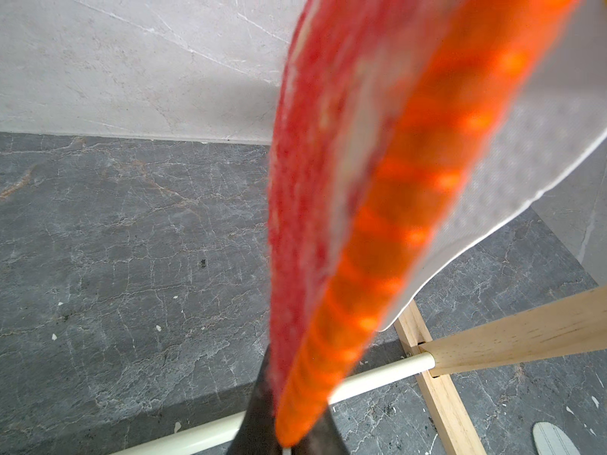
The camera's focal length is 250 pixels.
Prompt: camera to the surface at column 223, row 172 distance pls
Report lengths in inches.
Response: 12.7 in

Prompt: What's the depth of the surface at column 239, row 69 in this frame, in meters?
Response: 0.311 m

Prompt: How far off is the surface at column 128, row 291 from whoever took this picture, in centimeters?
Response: 21.9 cm

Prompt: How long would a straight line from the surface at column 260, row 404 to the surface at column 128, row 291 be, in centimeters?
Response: 21.0 cm

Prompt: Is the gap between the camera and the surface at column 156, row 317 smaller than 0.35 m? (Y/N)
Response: Y

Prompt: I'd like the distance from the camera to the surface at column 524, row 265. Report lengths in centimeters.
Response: 40.6 cm

